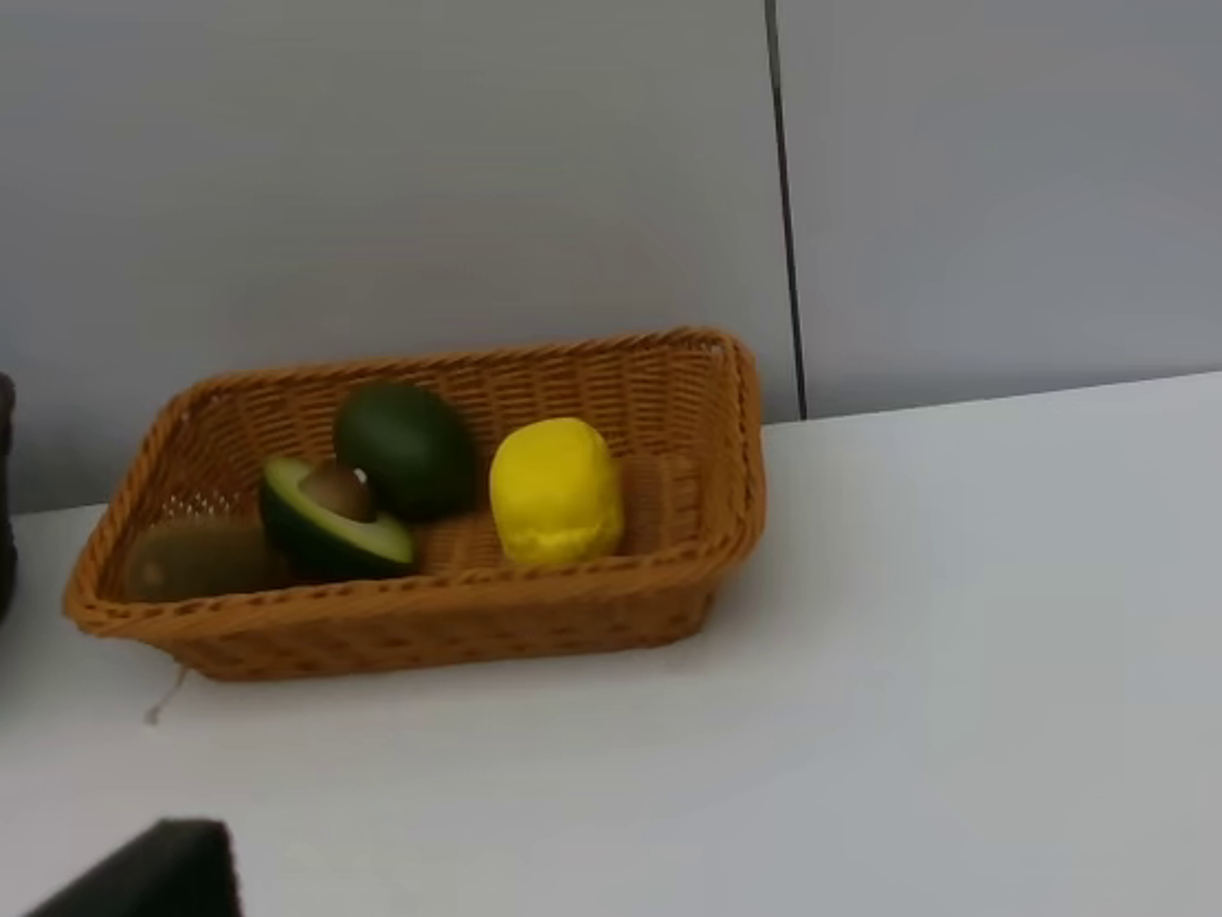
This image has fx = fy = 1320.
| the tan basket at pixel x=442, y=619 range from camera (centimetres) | 55 |
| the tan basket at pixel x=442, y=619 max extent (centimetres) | 30 |
